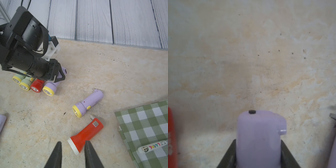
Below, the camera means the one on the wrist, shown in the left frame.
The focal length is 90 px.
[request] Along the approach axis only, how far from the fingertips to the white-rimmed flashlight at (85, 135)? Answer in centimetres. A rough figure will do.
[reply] Around 13 centimetres to go.
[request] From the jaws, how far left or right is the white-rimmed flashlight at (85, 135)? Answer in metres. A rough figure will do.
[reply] About 0.03 metres right, I think.
